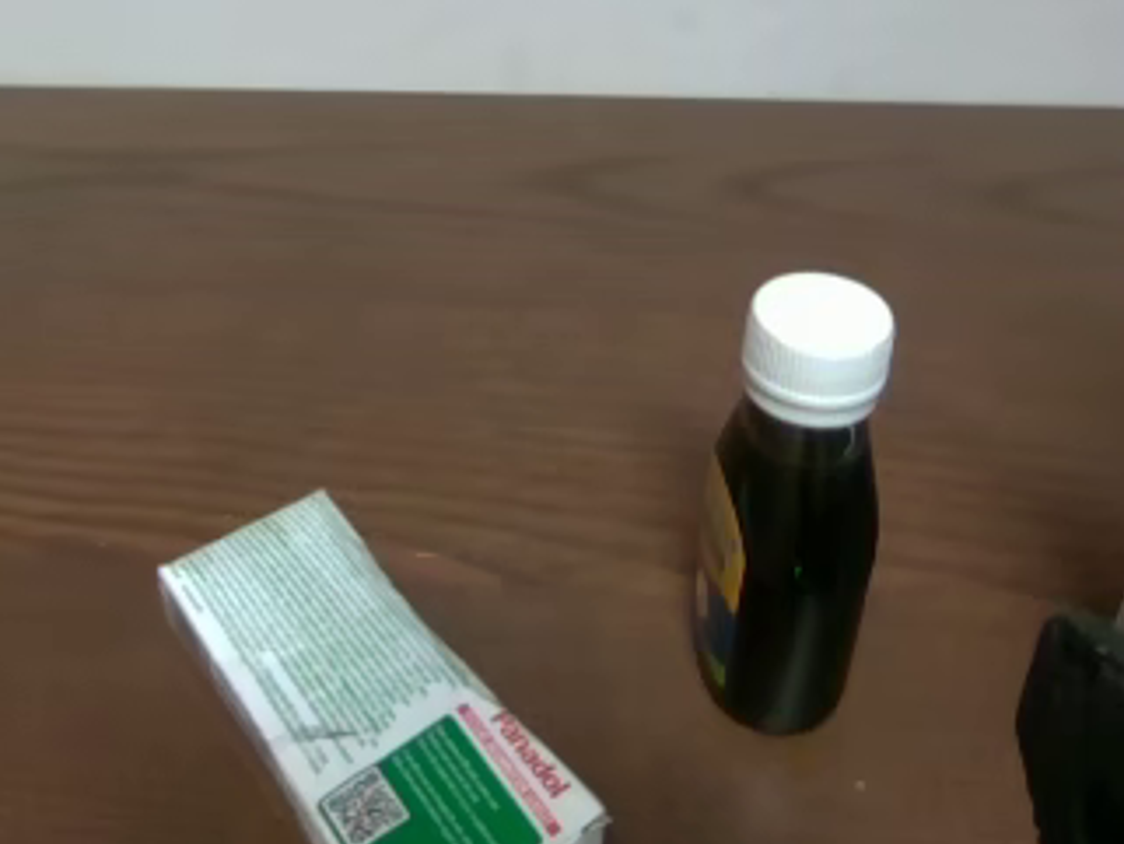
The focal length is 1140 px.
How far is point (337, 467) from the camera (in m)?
0.36
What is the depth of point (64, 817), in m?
0.26
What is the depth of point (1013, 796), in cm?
26.0
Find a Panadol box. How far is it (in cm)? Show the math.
Position in the image: (379, 747)
Endpoints: (291, 800), (452, 656)
Size in the image = sqrt((452 - 291)^2 + (800 - 656)^2) = 216 px
Real size ≈ 4.5 cm
Depth = focal length * real size / size in the image = 1140 * 4.5 / 216 = 23.8 cm
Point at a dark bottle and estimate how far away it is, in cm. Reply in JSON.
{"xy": [796, 502], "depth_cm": 24.2}
